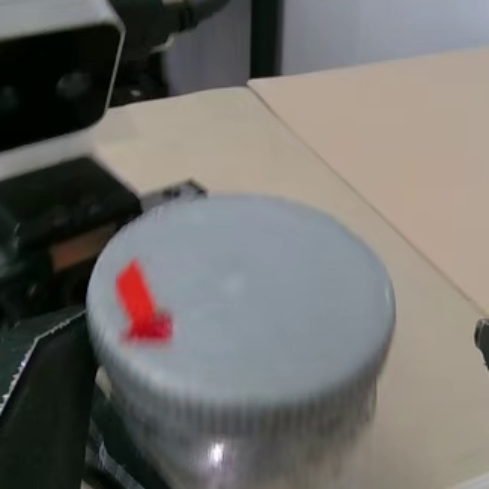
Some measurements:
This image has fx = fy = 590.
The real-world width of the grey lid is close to 4.7 cm.
